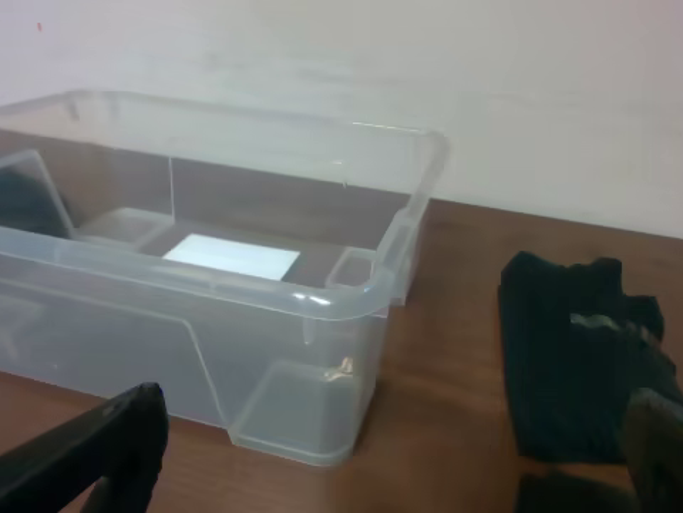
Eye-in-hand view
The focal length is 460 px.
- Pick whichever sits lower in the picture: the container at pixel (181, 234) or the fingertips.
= the fingertips
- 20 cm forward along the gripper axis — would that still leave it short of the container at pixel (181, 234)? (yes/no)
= yes
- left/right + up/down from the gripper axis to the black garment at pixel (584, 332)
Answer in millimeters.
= right: 137, down: 120
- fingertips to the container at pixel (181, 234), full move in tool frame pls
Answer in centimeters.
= left: 22.1, down: 10.6, forward: 36.4
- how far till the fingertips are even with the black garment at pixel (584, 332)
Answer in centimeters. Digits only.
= 21.1
